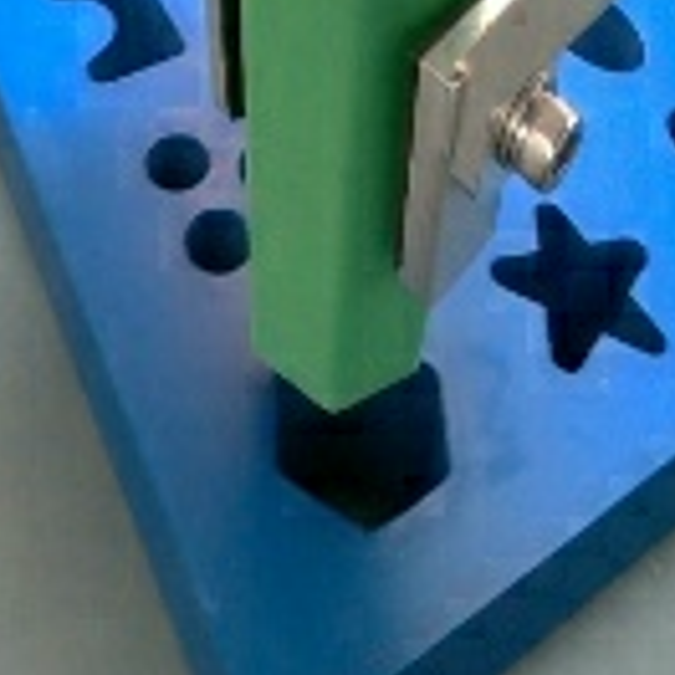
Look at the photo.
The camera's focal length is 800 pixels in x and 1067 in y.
Seen from the camera, pixel 319,437 lies at a depth of 22.2 centimeters.
Looking through the camera, pixel 145,115 is about 23.0 centimeters away.
The camera sees pixel 355,84 at a depth of 11.9 centimeters.
From pixel 355,84 to pixel 196,99 it is 12.7 centimeters.
Pixel 524,283 appears at a camera distance of 22.3 centimeters.
In this photo, of pixel 186,585 and pixel 386,191, the one closer to the camera is pixel 386,191.
The range from the camera to pixel 196,99 is 23.6 centimeters.
The real-world distance between pixel 186,585 and pixel 319,437 is approximately 6.2 centimeters.
